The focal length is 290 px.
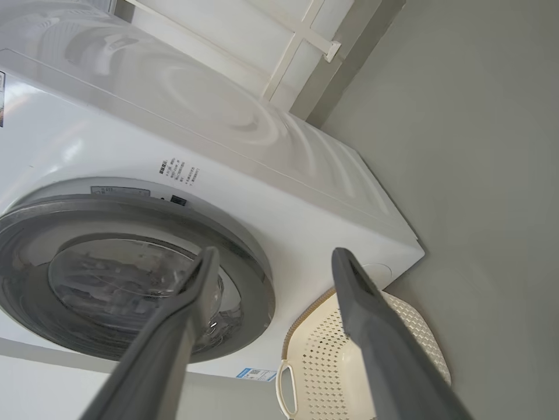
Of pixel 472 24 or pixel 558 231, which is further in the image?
pixel 472 24

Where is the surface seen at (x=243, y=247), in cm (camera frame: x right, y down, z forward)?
(-5.4, 5.5, 41.6)

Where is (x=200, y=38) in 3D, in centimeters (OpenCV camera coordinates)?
(-29.8, -64.2, 103.5)

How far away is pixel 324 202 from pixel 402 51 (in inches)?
25.91

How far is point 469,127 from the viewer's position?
577mm

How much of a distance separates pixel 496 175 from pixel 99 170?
0.629 meters

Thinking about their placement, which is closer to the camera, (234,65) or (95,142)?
(95,142)

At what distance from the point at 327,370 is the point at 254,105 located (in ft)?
2.001

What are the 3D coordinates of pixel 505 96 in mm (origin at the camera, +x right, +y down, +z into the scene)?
(418, -210, 529)

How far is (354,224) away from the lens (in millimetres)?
477

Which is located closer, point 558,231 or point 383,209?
point 558,231

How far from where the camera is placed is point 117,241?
1.338ft

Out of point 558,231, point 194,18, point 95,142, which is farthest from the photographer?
point 194,18

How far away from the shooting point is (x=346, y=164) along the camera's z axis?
2.211 ft

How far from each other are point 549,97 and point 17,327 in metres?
1.039

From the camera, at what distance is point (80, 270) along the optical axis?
45.1cm

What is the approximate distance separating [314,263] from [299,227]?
0.330ft

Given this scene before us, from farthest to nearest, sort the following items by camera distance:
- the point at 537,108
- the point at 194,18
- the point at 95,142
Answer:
the point at 194,18 > the point at 537,108 > the point at 95,142

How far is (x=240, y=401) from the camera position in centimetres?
100.6

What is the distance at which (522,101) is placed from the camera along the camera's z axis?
1.639 feet

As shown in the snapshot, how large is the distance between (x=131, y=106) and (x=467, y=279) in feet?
1.908

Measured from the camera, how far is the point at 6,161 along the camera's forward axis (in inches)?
13.12

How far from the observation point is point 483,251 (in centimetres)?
47.7
